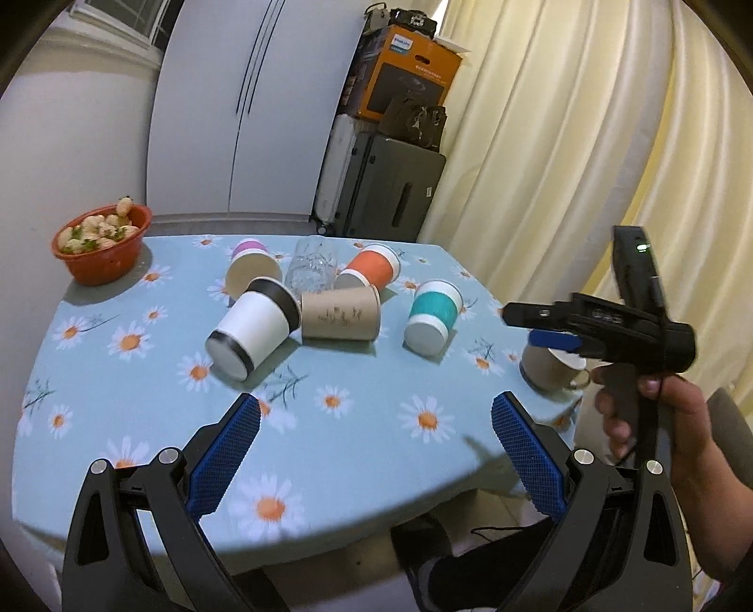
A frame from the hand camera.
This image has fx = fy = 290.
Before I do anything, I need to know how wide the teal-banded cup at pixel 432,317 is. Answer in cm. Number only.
6.1
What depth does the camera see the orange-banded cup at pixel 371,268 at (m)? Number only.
0.409
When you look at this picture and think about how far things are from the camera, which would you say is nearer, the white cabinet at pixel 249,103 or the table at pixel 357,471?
table
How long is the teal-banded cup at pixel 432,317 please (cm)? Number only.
10.9
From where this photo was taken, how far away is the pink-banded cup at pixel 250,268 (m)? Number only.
0.330
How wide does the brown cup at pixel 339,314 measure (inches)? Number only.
2.3
